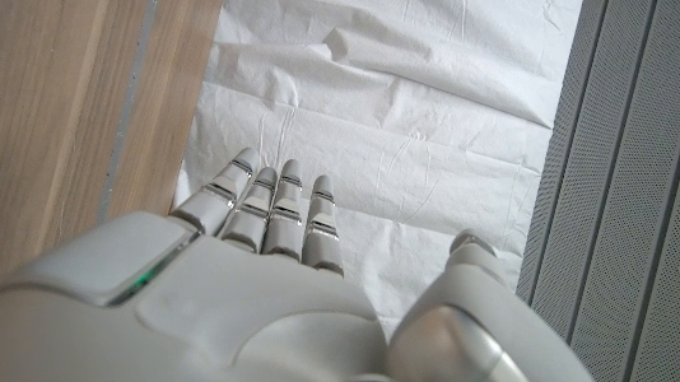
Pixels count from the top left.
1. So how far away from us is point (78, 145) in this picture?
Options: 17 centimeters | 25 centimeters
25 centimeters
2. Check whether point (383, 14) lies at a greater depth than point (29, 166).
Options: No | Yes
Yes
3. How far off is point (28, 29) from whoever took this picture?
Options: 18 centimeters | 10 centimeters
18 centimeters
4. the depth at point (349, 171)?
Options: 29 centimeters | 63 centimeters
63 centimeters
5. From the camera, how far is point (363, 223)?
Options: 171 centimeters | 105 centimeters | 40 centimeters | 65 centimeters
65 centimeters
